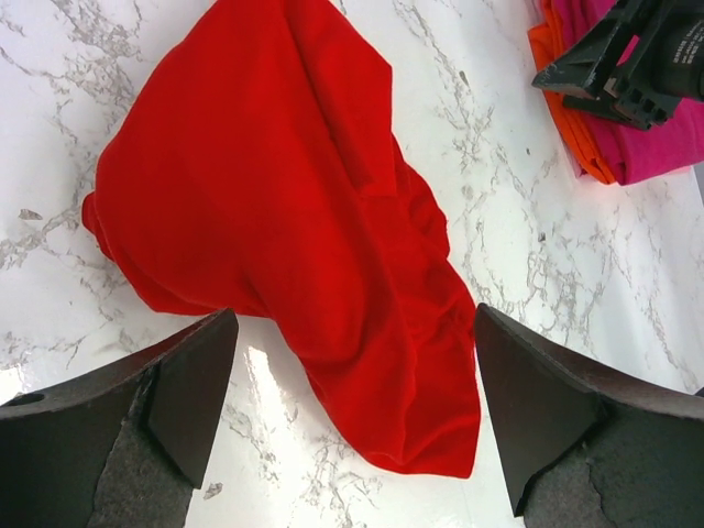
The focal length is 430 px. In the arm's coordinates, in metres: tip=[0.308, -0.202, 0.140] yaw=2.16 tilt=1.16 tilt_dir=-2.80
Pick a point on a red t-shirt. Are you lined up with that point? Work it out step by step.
Red t-shirt: at (297, 221)
Spot straight below the gripper: (284, 331)
Error right in the picture ≈ 0.001 m
Error up in the picture ≈ 0.052 m
Picture right, in the arm's axes = (cos(yaw), sin(yaw)) = (cos(2.16), sin(2.16)) = (-0.556, 0.831)
Picture up, in the arm's axes = (-sin(yaw), cos(yaw)) = (-0.831, -0.556)
Move = error right × picture right + error up × picture up = 0.001 × (-0.556, 0.831) + 0.052 × (-0.831, -0.556) = (-0.044, -0.028) m
Target = tip + move = (0.308, -0.202) + (-0.044, -0.028) = (0.264, -0.230) m
Length of the move = √((-0.044)² + (-0.028)²) = 0.052 m
Lined up (within 0.02 m)? 0.052 ≥ 0.02, so no
